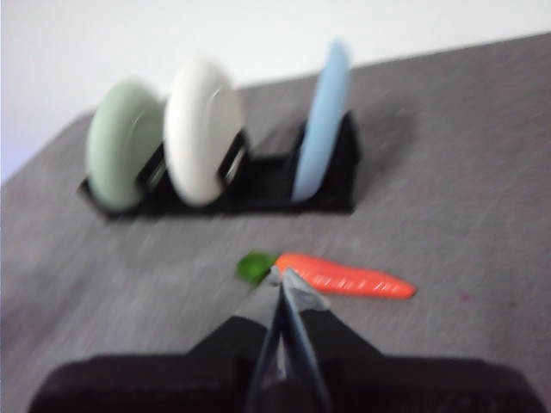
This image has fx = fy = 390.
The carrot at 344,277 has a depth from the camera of 38.4 cm.
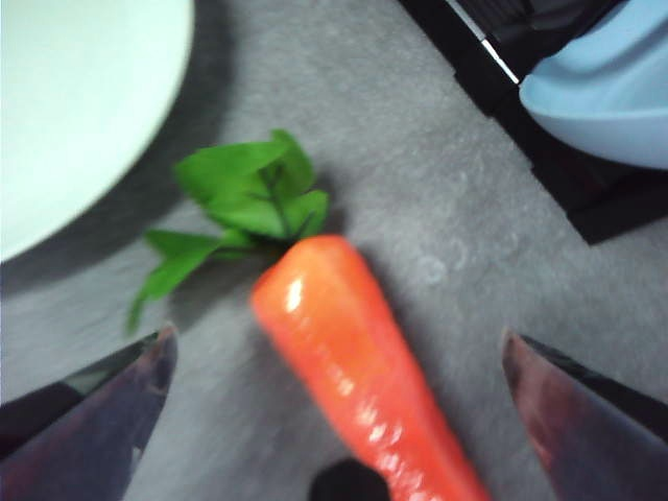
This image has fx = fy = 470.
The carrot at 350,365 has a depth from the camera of 14.4 cm.
